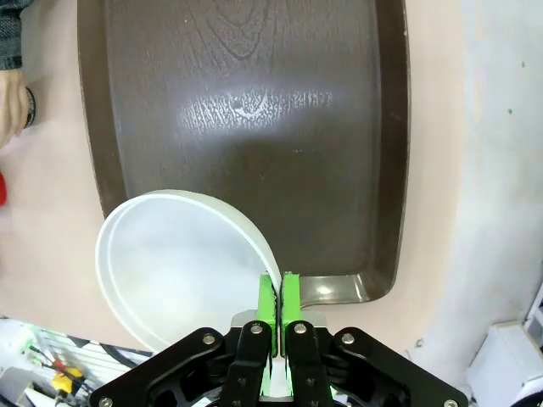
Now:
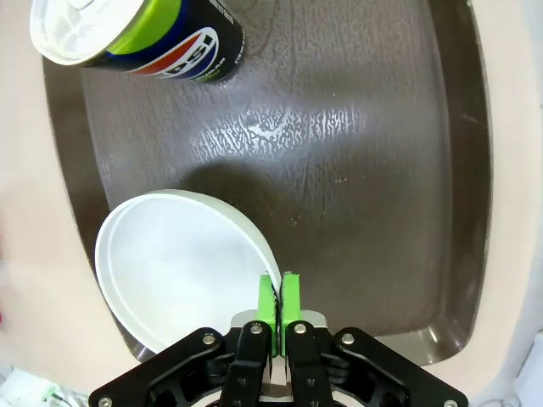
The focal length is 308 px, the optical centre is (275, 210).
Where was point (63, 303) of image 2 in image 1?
[64, 243]
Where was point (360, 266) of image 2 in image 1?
[308, 217]
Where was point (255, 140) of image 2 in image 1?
[239, 118]
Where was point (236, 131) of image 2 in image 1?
[226, 111]
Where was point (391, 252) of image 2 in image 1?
[332, 208]
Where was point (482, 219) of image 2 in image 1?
[400, 189]
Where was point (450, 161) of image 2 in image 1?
[379, 145]
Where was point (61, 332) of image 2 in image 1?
[57, 272]
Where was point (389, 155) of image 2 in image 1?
[333, 137]
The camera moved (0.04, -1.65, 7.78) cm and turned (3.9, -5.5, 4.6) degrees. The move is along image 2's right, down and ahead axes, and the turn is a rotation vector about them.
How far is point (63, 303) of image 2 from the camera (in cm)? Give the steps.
Match in image 1: (64, 243)
Lens distortion: too large to triangulate
Depth by eye ≈ 27.3 cm
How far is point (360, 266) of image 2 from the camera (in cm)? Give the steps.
Match in image 1: (308, 217)
Lens distortion: small
Corrected for the turn = (308, 217) rotated by (-3.9, 5.5, -4.6) degrees = (340, 234)
Disparity in y = 234 - 266 = -32 px
Pixels from centre = 234 - 210 = 24 px
Depth = (focal length · move down - pixels from centre · move ahead) / disparity = (308 · (-1.65) - 24 · 7.78) / (-32) = (-508.2 - 186.72) / (-32) = -694.92 / (-32) = 21.7 cm
